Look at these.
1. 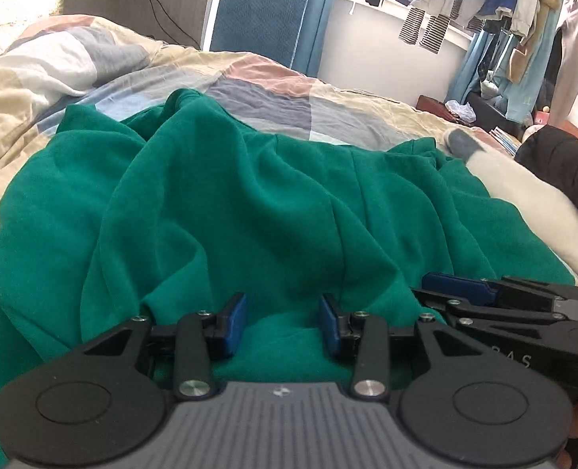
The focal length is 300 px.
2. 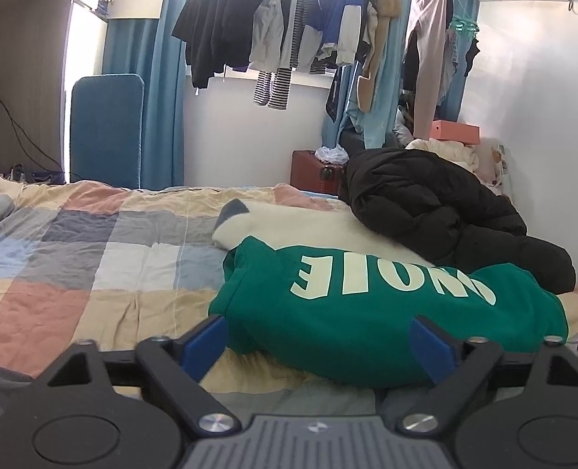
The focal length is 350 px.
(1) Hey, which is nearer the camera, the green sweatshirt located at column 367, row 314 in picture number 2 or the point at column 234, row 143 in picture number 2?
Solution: green sweatshirt located at column 367, row 314 in picture number 2
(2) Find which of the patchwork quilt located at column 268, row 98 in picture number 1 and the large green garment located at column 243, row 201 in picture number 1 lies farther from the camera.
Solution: patchwork quilt
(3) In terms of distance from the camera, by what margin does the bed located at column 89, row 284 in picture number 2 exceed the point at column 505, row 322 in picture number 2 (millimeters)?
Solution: 242
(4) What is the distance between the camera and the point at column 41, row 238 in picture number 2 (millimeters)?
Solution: 698
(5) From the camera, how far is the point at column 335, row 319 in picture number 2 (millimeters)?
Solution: 398
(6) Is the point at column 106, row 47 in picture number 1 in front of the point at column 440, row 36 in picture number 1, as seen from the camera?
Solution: yes
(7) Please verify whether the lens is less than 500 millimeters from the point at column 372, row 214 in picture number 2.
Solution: no
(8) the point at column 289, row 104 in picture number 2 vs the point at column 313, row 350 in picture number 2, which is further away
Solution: point at column 289, row 104 in picture number 2
